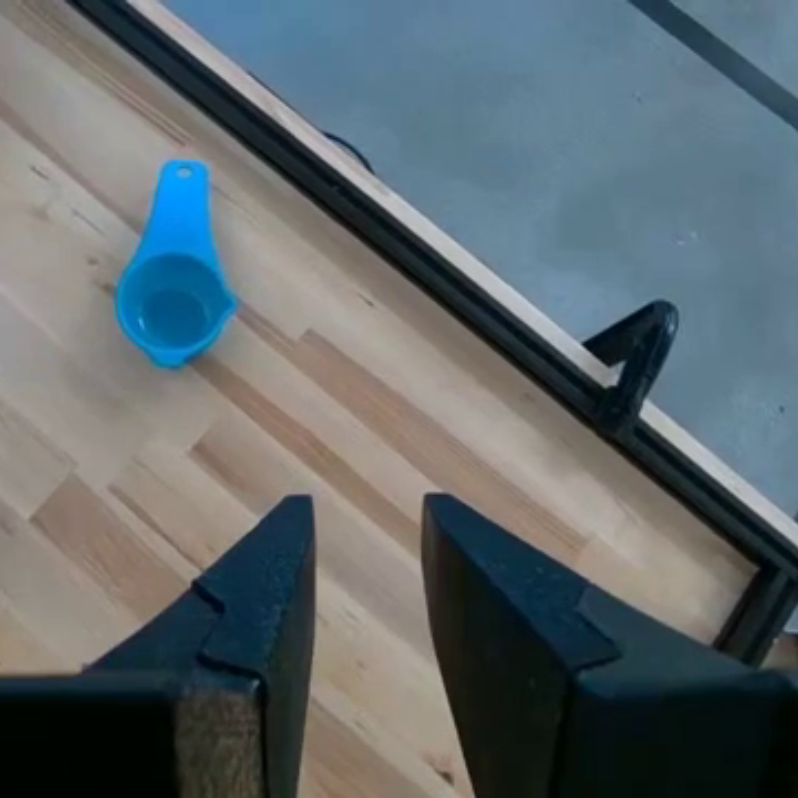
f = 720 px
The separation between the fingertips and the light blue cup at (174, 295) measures 0.354 m.
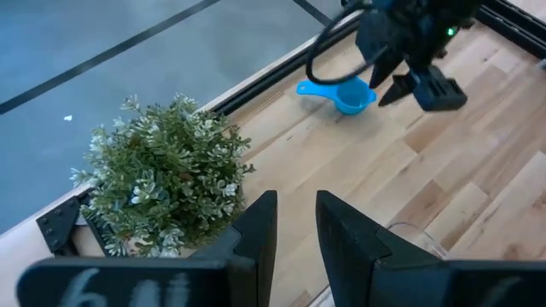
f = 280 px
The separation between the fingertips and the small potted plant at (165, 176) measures 0.168 m.
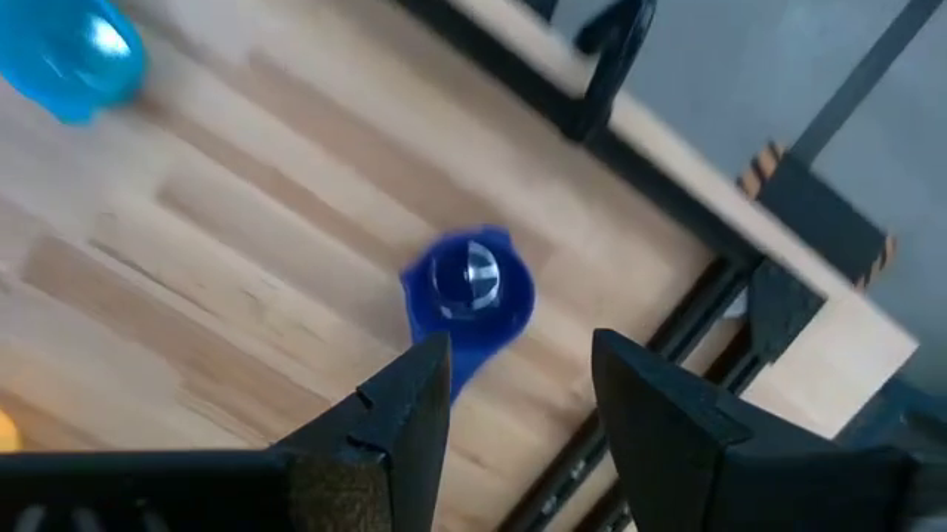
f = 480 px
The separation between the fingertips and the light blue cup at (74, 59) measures 0.305 m.
